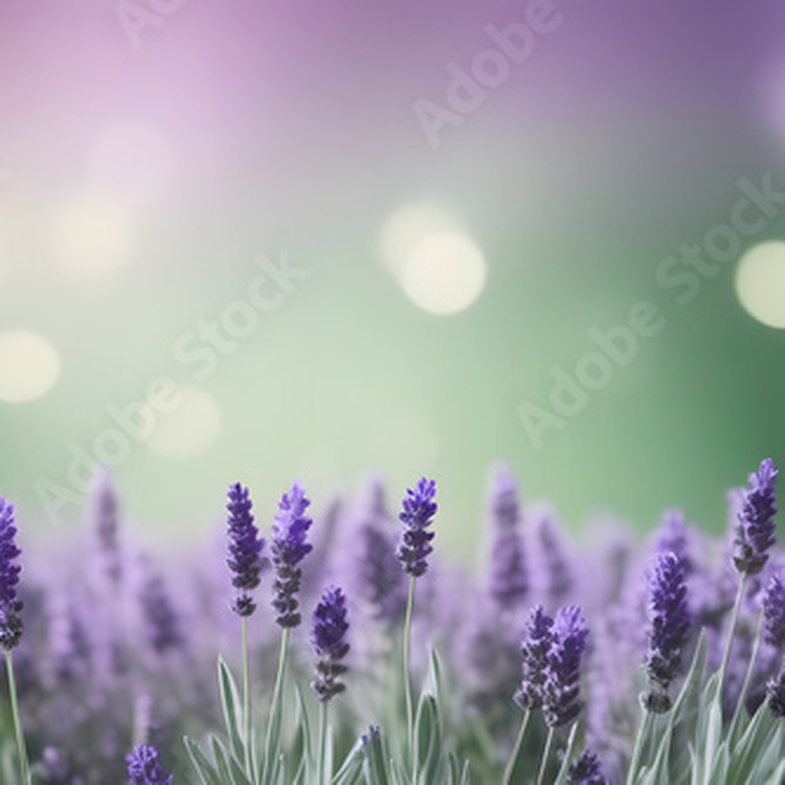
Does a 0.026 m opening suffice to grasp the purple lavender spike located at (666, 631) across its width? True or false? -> True
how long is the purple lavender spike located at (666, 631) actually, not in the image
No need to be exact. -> close to 0.06 m
